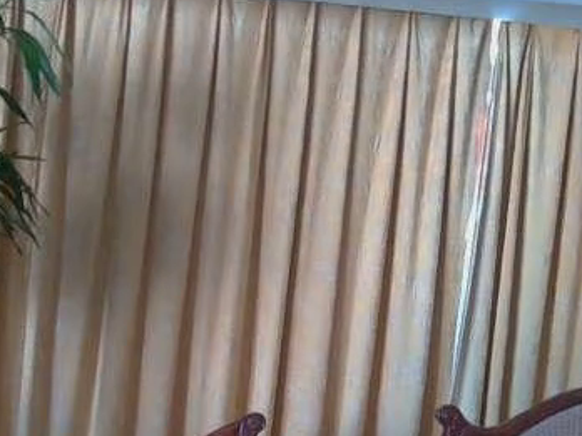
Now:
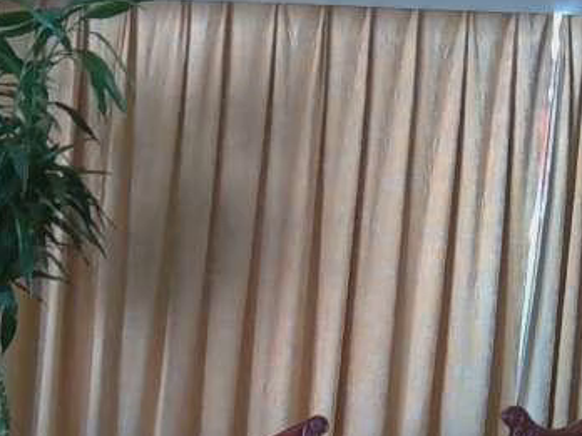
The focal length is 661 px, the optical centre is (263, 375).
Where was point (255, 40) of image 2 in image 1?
[197, 29]
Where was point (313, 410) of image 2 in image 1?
[251, 406]
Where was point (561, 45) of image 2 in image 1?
[499, 51]
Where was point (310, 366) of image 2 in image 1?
[249, 362]
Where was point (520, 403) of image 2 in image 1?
[454, 401]
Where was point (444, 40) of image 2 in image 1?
[386, 39]
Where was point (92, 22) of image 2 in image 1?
[27, 0]
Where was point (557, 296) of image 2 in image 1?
[491, 297]
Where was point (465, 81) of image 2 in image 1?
[407, 81]
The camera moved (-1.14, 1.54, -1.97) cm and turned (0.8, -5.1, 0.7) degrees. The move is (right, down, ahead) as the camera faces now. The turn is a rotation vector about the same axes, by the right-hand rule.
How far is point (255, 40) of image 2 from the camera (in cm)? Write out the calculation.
In image 1: (197, 29)
Lens distortion: small
With the camera's turn undone = (197, 29) rotated by (-0.8, 5.1, -0.7) degrees = (252, 43)
Shift in x = 252 - 255 = -3 px, too small to triangulate
Estimated depth ≈ 243.7 cm
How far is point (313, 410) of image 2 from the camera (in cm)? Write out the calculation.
In image 1: (251, 406)
Lens distortion: small
With the camera's turn undone = (251, 406) rotated by (-0.8, 5.1, -0.7) degrees = (310, 415)
Shift in y = 415 - 410 = 5 px, too small to triangulate
Estimated depth ≈ 245.1 cm
